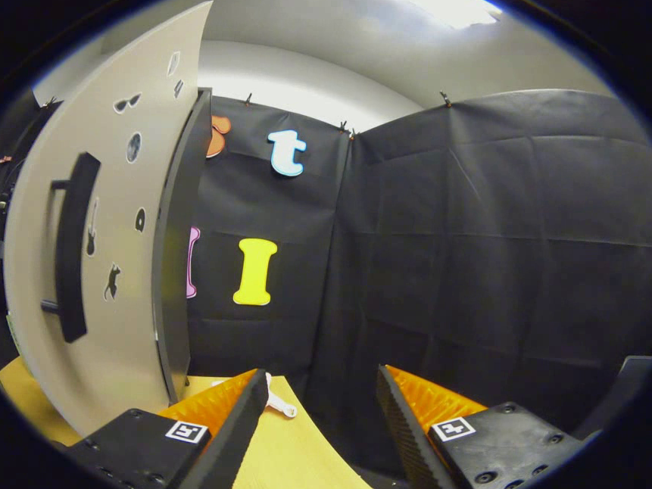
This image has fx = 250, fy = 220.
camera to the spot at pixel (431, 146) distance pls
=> The spot at pixel (431, 146) sits about 79.0 cm away.
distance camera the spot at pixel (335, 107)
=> 119.4 cm.
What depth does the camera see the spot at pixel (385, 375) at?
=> I'd estimate 12.6 cm.
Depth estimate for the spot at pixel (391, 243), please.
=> Around 89.2 cm.
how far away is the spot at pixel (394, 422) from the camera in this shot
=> It's 8.8 cm away.
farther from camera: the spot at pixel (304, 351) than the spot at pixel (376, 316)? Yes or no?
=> Yes.
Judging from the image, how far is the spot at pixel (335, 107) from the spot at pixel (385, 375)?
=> roughly 145.6 cm
